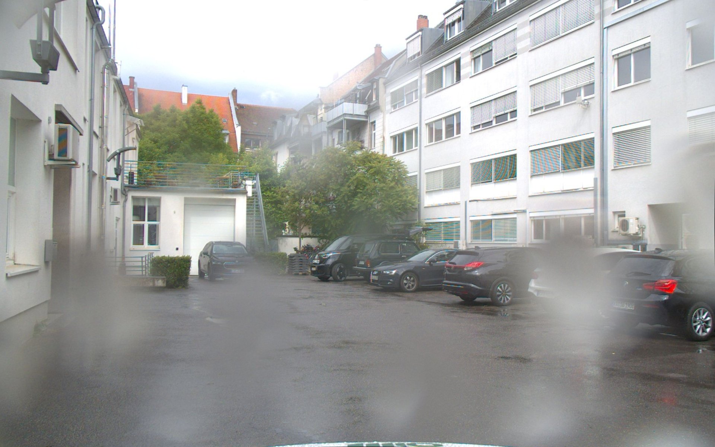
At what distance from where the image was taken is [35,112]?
8.49 meters

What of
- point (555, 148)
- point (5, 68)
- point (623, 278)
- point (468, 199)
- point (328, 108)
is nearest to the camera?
point (5, 68)

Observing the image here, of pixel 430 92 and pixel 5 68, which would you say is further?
pixel 430 92

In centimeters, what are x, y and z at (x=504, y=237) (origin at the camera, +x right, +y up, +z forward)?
(734, -89, 3121)

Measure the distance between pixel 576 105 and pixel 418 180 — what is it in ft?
48.3

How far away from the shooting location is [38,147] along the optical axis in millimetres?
8960

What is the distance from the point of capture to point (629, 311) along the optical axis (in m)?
10.3

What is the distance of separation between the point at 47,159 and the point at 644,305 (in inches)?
386

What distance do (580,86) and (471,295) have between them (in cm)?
1492

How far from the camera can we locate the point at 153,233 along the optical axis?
94.8 ft

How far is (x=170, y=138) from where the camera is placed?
56.3 meters

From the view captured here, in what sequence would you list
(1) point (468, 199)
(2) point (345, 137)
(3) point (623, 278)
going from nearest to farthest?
(3) point (623, 278)
(1) point (468, 199)
(2) point (345, 137)

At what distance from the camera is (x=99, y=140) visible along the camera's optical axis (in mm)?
19866

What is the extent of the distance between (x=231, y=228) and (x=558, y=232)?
16568 millimetres

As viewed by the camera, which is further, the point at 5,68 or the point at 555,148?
the point at 555,148

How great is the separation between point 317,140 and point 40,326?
48438mm

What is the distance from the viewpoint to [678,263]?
9.96 meters

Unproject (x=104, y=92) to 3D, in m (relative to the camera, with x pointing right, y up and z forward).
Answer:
(-8.66, 4.07, 20.08)

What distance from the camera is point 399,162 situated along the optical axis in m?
38.2

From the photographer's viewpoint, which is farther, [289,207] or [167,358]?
[289,207]

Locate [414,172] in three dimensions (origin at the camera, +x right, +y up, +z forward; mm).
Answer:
(3417, 3034, 40492)

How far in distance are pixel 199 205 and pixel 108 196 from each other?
7.53 m

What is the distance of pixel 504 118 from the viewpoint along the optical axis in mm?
35877
